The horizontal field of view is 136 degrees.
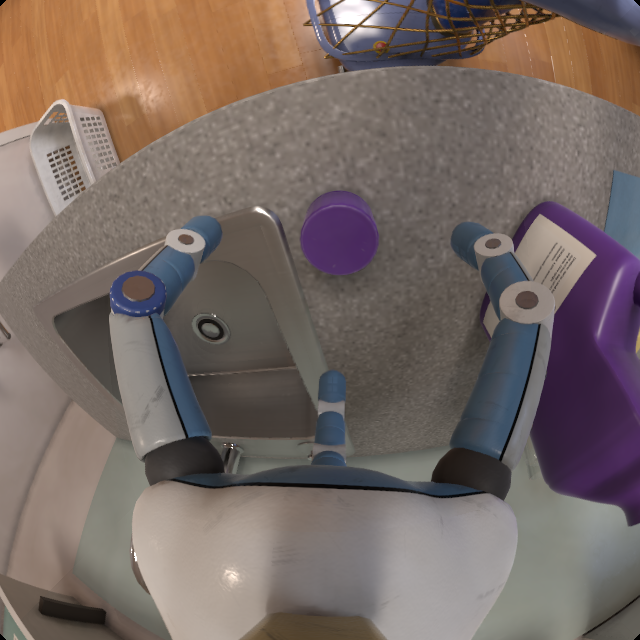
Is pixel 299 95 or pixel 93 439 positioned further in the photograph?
pixel 93 439

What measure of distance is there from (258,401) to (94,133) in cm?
134.0

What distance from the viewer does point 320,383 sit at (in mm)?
173

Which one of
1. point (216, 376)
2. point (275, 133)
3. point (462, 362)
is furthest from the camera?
point (216, 376)

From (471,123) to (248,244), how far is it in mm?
217

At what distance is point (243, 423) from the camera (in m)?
0.524

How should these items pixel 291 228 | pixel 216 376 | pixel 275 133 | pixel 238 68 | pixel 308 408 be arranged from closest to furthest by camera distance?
pixel 275 133, pixel 291 228, pixel 308 408, pixel 216 376, pixel 238 68

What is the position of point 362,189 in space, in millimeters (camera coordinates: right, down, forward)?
(34, -103, 195)

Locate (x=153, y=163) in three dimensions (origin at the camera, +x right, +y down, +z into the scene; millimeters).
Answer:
(-147, -139, 179)

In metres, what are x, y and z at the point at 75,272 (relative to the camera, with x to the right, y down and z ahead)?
(-0.332, -0.064, 0.256)

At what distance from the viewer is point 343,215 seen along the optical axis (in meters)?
0.172

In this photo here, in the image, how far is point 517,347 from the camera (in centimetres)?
5.4

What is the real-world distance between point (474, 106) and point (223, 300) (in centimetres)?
48.2

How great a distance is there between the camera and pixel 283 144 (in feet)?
0.571

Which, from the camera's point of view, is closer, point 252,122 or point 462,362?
point 252,122

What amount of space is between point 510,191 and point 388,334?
196 mm

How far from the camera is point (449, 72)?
0.123 meters

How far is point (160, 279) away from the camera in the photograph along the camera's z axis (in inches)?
2.85

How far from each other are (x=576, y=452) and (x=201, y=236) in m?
0.239

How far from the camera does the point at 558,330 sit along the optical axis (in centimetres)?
13.9

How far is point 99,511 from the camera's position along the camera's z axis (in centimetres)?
46.4

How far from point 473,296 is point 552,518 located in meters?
0.508

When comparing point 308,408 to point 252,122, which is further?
point 308,408
